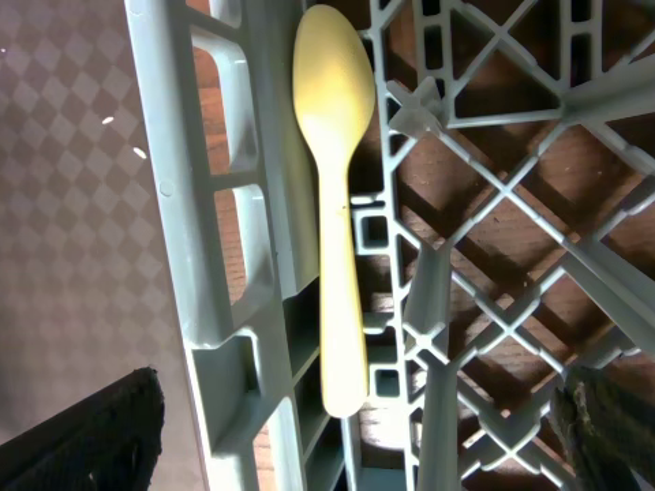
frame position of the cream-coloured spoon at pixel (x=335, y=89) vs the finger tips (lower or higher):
higher
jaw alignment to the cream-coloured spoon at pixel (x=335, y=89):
7 mm left / 56 mm up
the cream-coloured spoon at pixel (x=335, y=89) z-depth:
150 mm
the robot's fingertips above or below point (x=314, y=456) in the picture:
above
